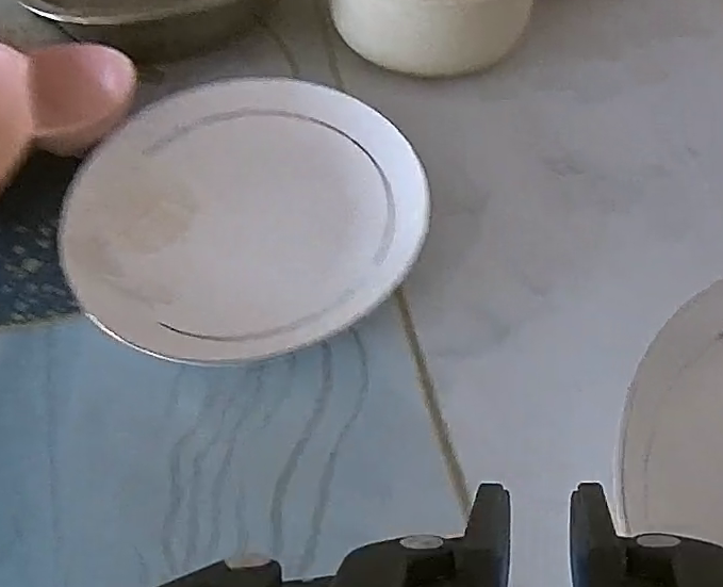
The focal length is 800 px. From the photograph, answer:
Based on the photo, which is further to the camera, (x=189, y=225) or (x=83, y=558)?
(x=189, y=225)

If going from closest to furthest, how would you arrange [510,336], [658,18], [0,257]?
1. [510,336]
2. [0,257]
3. [658,18]

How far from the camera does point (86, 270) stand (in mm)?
307

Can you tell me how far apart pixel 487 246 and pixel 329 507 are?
13.0cm

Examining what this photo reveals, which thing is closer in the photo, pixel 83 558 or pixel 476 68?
pixel 83 558

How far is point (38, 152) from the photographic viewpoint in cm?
36.7

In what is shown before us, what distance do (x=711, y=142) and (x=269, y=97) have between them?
8.64 inches

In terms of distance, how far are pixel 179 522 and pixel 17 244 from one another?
0.15m

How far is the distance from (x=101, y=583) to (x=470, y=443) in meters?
0.14

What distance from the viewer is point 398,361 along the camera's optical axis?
298 mm

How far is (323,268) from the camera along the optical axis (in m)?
0.32

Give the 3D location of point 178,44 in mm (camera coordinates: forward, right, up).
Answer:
(383, -96, 123)

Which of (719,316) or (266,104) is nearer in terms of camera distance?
(719,316)

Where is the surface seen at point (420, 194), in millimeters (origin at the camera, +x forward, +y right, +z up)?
(327, 24, 41)

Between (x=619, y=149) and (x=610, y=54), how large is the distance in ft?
0.26

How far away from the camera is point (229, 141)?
0.36 m

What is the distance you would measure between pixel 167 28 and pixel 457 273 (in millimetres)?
184

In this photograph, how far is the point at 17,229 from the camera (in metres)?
0.34

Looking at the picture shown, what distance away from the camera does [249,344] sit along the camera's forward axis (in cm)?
29.5

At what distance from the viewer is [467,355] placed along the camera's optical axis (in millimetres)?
299

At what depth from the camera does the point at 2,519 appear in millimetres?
261

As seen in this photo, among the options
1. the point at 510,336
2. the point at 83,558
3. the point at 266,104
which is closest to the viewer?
the point at 83,558

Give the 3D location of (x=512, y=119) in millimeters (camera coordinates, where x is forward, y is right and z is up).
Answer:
(378, 72, 85)
